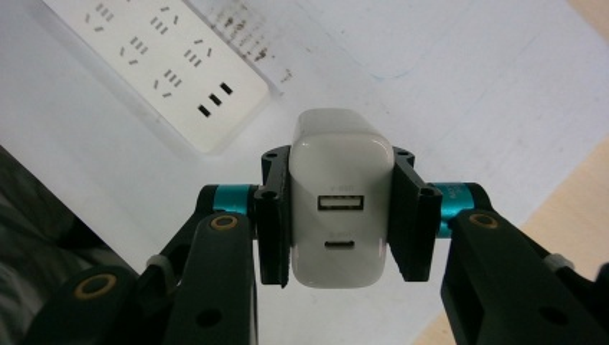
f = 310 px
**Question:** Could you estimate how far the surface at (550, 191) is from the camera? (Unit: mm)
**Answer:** approx. 319 mm

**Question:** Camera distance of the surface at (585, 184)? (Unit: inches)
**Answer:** approx. 12.9 in

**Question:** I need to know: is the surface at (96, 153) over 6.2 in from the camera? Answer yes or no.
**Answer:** yes

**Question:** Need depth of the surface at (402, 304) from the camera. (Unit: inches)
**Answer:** approx. 12.3 in

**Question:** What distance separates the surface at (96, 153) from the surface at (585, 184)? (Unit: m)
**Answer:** approx. 0.500 m

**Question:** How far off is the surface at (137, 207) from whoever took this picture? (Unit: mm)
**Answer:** approx. 305 mm

